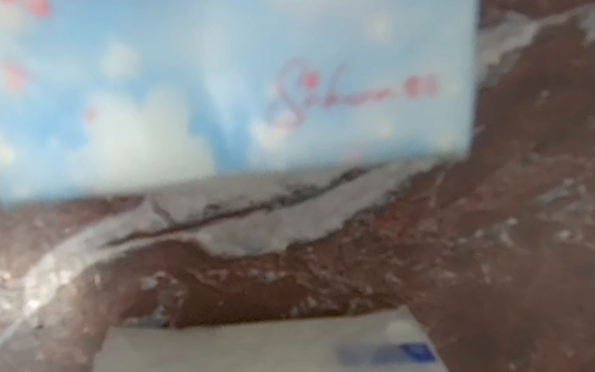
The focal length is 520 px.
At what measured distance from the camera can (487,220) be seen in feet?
0.30

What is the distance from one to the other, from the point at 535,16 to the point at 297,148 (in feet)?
0.16

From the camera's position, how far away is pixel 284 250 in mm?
88

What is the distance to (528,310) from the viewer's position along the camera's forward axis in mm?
96

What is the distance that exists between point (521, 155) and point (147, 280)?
6.5 centimetres

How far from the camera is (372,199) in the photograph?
87 millimetres

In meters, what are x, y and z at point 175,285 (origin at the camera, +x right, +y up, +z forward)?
(-0.021, -0.016, 0.087)

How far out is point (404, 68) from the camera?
2.14 inches

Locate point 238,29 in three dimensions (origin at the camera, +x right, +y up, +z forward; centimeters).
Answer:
(-0.6, 1.4, 5.2)

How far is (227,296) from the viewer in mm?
89

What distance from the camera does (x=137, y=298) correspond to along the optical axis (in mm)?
87

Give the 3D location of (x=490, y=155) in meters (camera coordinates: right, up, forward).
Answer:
(0.031, 0.004, 0.087)

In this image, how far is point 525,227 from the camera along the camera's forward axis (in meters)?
0.09

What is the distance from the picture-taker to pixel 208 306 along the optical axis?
0.291ft

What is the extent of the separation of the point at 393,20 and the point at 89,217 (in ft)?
0.18

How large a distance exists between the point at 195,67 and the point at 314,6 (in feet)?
0.04

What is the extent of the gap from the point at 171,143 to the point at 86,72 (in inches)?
0.41
